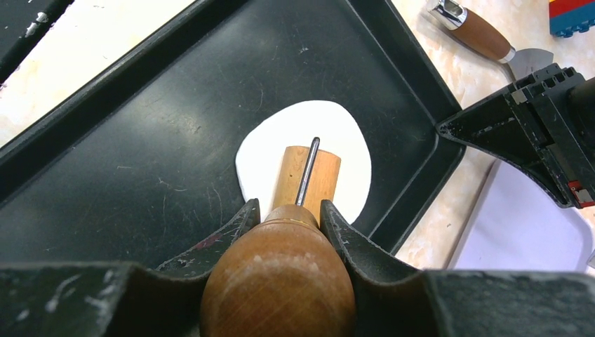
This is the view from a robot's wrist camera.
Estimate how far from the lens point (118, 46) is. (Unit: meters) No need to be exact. The camera is 0.20 m from point (118, 46).
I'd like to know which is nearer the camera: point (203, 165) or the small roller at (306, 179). The small roller at (306, 179) is in front.
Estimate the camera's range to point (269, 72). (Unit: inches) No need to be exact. It's about 9 in away.
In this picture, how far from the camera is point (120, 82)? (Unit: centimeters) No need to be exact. Its depth is about 18 cm.
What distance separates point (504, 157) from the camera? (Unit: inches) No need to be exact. Maybe 10 in.
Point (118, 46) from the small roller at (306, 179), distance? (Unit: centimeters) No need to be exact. 15 cm or so.
